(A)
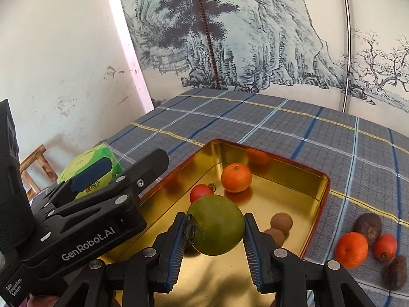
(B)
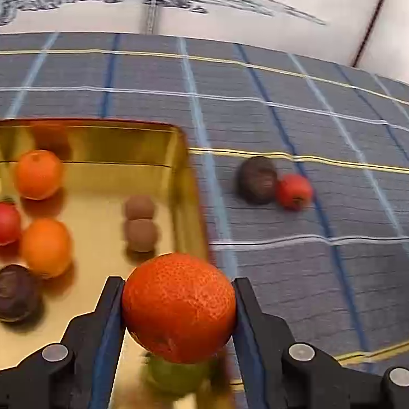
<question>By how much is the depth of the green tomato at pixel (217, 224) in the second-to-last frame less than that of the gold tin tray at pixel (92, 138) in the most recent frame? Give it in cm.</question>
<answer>18.1 centimeters.</answer>
